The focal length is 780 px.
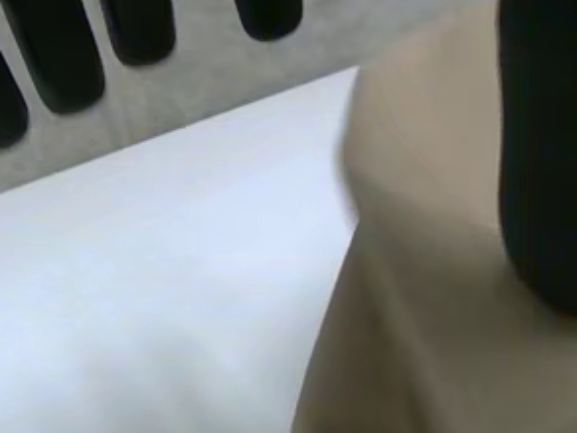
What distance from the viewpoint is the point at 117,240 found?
17.27 inches

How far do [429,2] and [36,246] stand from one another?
0.450 metres

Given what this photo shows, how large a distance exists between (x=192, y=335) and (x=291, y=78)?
0.407m

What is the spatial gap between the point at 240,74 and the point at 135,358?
395 millimetres

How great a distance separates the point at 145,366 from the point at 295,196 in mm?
160

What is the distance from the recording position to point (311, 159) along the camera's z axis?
0.488m

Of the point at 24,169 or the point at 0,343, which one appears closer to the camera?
the point at 0,343

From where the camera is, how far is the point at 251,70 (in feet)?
2.194

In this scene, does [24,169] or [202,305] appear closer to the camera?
[202,305]

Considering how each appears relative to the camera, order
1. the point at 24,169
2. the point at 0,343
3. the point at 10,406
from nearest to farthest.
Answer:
the point at 10,406 < the point at 0,343 < the point at 24,169

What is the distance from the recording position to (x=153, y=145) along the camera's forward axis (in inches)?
24.49

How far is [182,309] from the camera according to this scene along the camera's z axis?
343 millimetres

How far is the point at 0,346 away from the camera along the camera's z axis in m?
0.348

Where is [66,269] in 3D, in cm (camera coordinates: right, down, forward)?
(-12.1, 2.9, 41.5)

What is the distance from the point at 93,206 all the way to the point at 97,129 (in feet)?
0.429

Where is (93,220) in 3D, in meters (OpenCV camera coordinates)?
(-0.122, 0.002, 0.482)

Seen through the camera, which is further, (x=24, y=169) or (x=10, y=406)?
(x=24, y=169)

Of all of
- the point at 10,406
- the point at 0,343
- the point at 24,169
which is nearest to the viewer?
the point at 10,406

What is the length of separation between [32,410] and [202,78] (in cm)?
40.5

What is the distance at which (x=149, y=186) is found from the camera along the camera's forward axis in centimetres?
51.6

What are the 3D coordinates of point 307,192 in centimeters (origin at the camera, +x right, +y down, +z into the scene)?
(1.0, -1.3, 43.9)

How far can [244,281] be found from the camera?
355 millimetres

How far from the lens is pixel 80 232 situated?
0.464 metres
